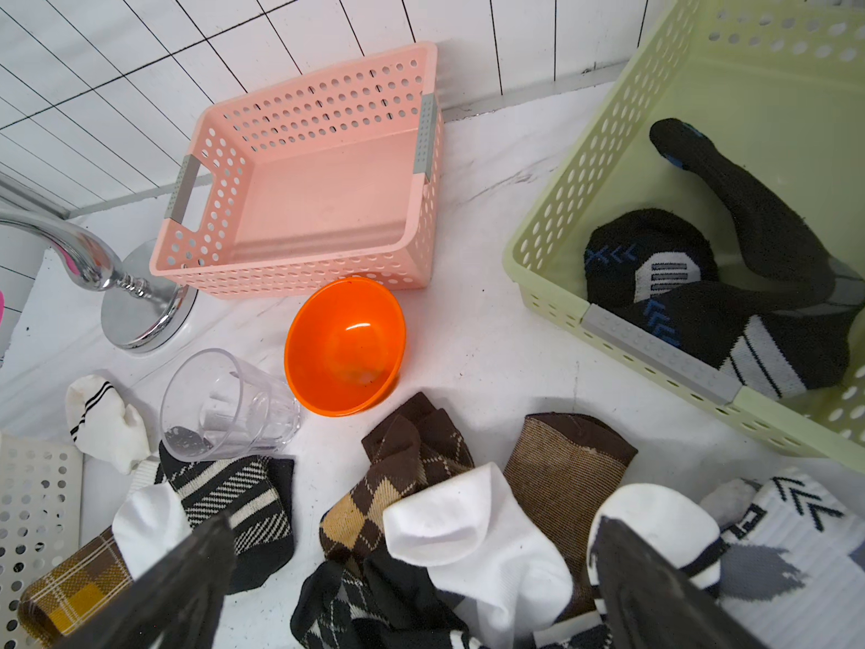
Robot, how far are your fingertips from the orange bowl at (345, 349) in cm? Roughly 26.0 centimeters
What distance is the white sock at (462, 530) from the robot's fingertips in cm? Roughly 15.9 centimeters
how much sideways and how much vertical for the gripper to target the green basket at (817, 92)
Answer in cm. Right: 31.7 centimeters, up: 11.4 centimeters
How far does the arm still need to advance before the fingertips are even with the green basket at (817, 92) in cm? Roughly 27.7 centimeters
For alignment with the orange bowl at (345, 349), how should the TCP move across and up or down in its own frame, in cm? Left: 6.6 centimeters, down: 8.2 centimeters
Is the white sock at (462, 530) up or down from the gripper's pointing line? Down
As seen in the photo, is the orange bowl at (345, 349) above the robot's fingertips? Yes
